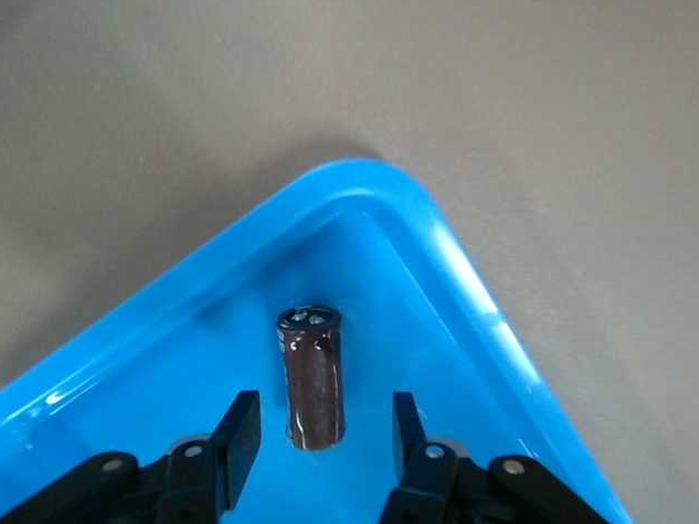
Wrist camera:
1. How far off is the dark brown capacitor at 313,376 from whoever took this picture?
Approx. 18 cm.
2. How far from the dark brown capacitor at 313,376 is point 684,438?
Approx. 21 cm.
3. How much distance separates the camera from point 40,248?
Approx. 20 cm.
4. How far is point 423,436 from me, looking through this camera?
Approx. 13 cm.
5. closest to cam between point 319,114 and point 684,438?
Point 319,114.
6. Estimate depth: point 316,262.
Approx. 20 cm.
